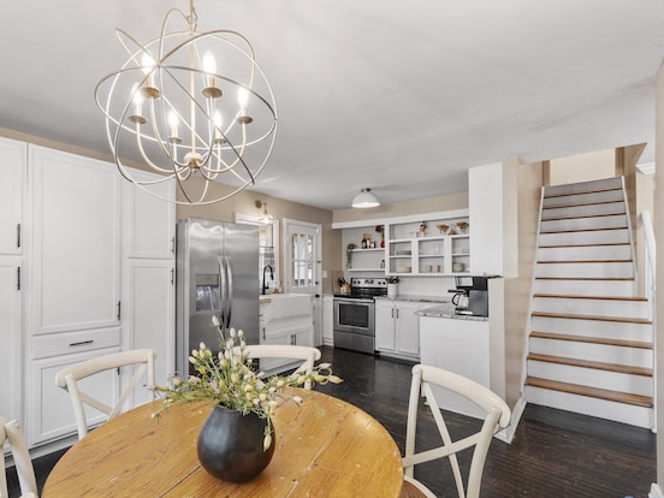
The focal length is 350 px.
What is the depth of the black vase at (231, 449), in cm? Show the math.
Edges: (196, 444), (275, 444)
Real span ≈ 22.0 cm
Span in pixels = 275 - 196 = 79 px
Depth = focal length × real span / span in pixels = 350 × 22.0 / 79 = 97.5 cm
